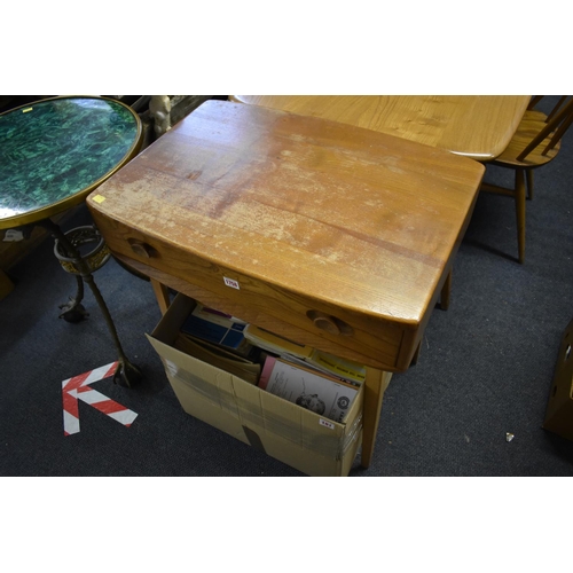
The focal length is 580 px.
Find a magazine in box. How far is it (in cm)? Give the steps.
Pixel: (307, 389)
Edge pixels: (263, 370), (350, 406)
Apparent size = √((350 − 263)² + (406 − 370)²) = 94 px
True size ≈ 19.4 cm
Distance from the camera = focal length × true size ÷ apparent size = 580 × 19.4 ÷ 94 = 119.7 cm
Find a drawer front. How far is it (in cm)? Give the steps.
Pixel: (265, 300)
Edge pixels: (95, 220), (409, 358)
Apparent size = √((409 − 95)² + (358 − 220)²) = 343 px
True size ≈ 57.8 cm
Distance from the camera = focal length × true size ÷ apparent size = 580 × 57.8 ÷ 343 = 97.7 cm
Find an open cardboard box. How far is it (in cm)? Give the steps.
Pixel: (254, 407)
Edge pixels: (149, 340), (351, 466)
Apparent size = √((351 − 149)² + (466 − 340)²) = 238 px
True size ≈ 50.5 cm
Distance from the camera = focal length × true size ÷ apparent size = 580 × 50.5 ÷ 238 = 123.1 cm
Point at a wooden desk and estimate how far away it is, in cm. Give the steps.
Pixel: (297, 228)
Edge pixels: (108, 180), (448, 269)
Apparent size = √((448 − 108)² + (269 − 180)²) = 351 px
True size ≈ 61.5 cm
Distance from the camera = focal length × true size ÷ apparent size = 580 × 61.5 ÷ 351 = 101.6 cm
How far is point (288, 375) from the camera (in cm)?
121.3
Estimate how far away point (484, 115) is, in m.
1.388
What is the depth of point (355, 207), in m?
1.007
